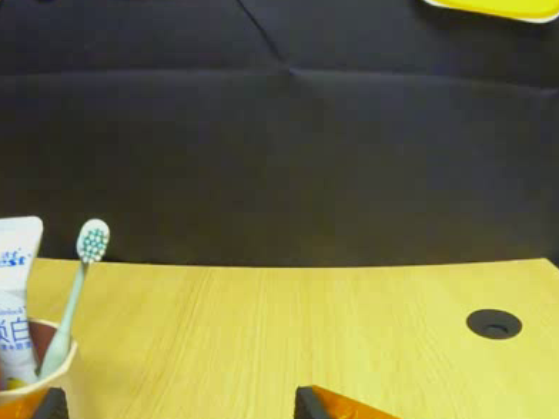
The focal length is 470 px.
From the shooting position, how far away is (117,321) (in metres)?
0.400

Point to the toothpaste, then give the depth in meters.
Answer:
(4, 292), 0.194 meters

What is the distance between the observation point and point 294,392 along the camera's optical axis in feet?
1.012

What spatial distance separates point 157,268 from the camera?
1.699 ft

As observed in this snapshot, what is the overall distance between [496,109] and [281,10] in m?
0.238

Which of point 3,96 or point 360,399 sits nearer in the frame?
point 360,399

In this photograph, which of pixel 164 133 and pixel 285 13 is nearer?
pixel 285 13

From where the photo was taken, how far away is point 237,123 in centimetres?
42.5

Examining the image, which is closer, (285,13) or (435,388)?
(435,388)

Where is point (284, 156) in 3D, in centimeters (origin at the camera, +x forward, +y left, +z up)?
(44.6, -0.6, 5.8)

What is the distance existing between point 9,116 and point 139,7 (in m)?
0.191

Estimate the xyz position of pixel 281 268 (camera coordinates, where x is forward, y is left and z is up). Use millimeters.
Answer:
(522, -4, -76)

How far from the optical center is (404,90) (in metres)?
0.412

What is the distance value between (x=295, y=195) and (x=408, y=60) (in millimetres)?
189

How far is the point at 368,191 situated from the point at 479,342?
20.4 cm

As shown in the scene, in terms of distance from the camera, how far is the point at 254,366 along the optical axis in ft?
1.116

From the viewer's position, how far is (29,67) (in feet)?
1.251

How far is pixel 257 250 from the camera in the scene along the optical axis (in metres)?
0.510
